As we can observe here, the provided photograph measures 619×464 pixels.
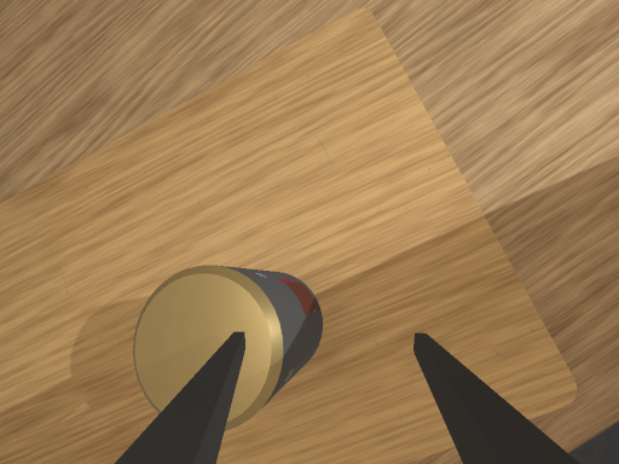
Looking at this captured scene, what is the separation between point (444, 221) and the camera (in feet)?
0.83

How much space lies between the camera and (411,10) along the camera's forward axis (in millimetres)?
282

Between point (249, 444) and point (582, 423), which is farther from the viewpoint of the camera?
point (249, 444)

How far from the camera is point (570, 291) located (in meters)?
0.23

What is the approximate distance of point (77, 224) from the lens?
0.32 meters

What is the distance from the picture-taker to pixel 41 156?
33.6 centimetres

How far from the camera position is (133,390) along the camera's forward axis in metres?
0.28

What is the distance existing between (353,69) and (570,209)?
0.18 m

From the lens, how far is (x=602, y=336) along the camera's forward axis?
8.92 inches

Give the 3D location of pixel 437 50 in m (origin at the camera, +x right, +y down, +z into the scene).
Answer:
(0.096, -0.136, 0.273)

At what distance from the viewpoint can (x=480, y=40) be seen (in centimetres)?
26.8

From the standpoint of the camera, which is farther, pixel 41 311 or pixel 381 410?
pixel 41 311

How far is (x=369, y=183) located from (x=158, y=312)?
0.551ft

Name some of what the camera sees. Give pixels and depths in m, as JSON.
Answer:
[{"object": "can", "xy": [210, 317], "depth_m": 0.163}]

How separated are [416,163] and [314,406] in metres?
0.19

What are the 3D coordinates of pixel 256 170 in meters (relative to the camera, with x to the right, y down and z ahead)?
(-0.042, -0.048, 0.288)

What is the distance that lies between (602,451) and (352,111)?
956mm
